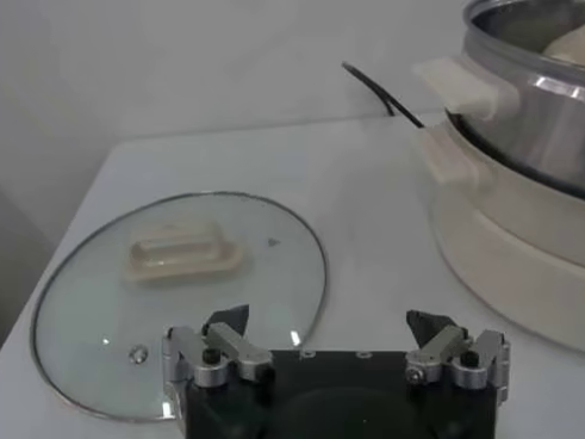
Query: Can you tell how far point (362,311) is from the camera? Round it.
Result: That's 37 cm.
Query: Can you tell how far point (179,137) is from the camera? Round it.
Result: That's 64 cm.
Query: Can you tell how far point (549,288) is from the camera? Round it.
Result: That's 30 cm.
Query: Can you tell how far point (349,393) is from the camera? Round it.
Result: That's 14 cm.
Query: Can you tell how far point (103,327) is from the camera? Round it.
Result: That's 36 cm.
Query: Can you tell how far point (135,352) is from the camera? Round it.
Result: That's 34 cm.
